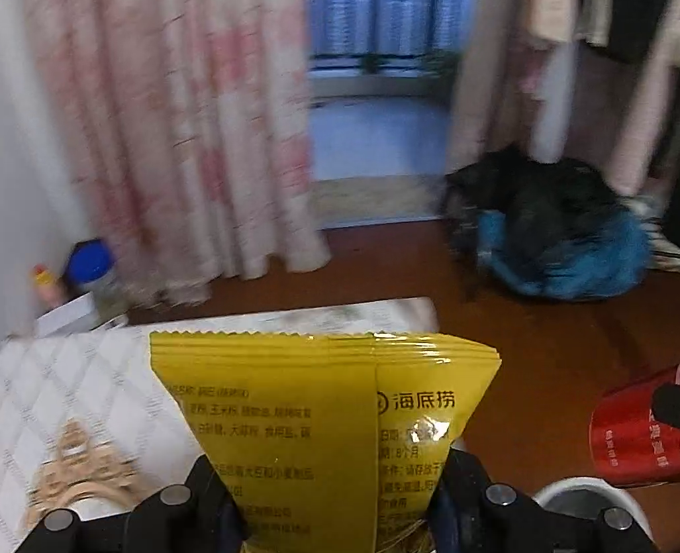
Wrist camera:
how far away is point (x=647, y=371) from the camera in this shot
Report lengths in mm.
896 mm
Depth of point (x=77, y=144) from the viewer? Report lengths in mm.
722 mm
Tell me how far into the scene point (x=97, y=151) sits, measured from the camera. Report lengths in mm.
738 mm
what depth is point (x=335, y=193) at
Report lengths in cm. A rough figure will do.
144 cm
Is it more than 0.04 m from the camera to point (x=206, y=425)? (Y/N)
Y
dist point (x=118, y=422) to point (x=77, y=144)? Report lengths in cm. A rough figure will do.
67 cm
